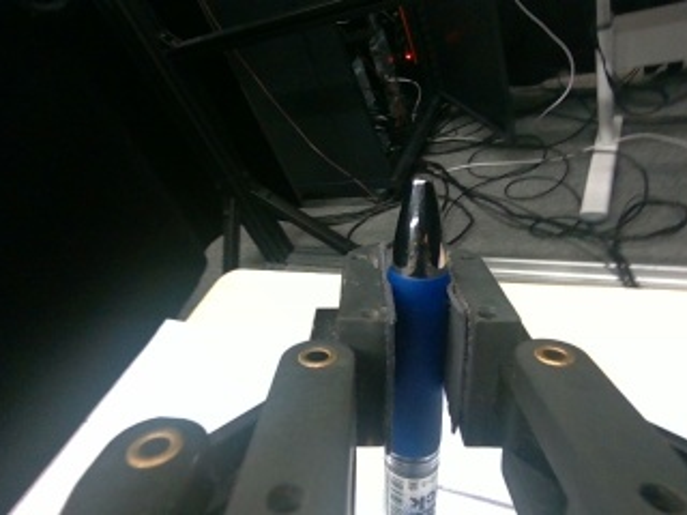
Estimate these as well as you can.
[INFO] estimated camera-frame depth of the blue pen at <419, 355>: 3 inches.
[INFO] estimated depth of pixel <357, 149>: 60 inches.
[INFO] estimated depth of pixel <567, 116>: 62 inches.
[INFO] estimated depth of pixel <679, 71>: 60 inches.
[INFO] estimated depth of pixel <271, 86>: 56 inches.
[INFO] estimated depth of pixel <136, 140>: 46 inches.
